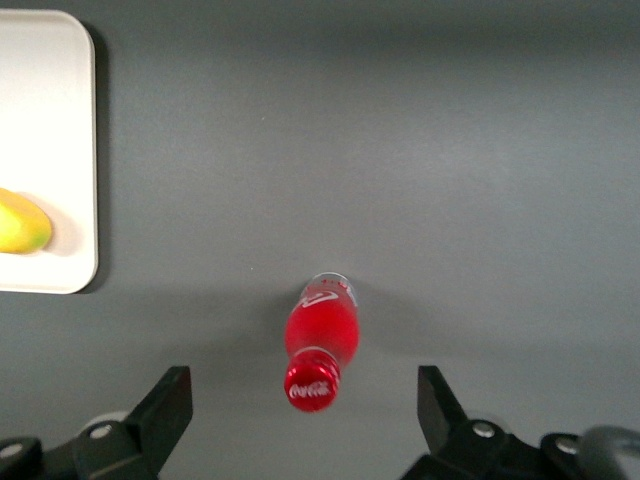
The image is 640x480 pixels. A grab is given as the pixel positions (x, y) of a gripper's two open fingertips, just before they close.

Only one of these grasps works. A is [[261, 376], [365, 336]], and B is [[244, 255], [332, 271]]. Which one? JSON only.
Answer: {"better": "A", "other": "misses"}

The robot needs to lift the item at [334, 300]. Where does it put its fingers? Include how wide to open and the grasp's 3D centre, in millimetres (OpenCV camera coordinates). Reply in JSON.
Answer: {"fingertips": [[273, 343], [360, 358]], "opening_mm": 50, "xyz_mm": [-4, 63, 219]}

